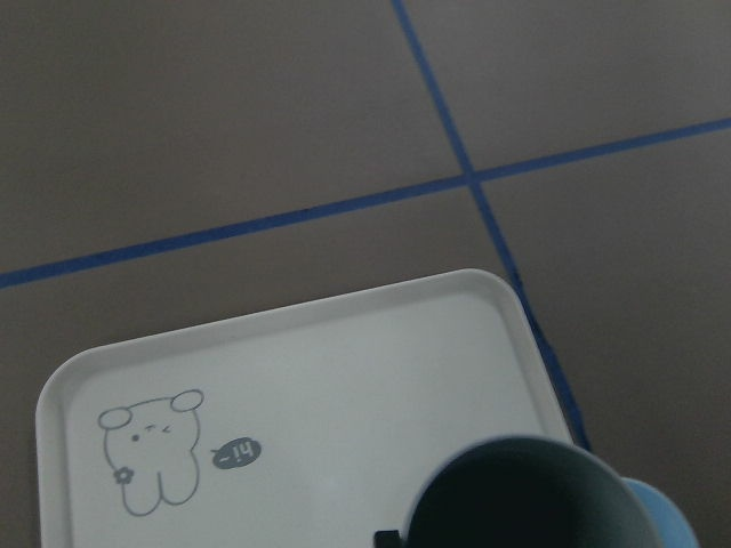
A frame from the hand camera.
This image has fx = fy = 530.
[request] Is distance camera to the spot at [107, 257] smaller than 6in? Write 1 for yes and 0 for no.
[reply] 0
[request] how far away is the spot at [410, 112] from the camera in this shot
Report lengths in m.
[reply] That's 0.439m.
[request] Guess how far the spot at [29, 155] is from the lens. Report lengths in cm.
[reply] About 37.3cm from the camera.
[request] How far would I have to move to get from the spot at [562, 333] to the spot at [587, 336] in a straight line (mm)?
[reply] Close to 19mm.
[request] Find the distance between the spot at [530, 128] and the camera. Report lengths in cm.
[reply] It's 45.2cm away.
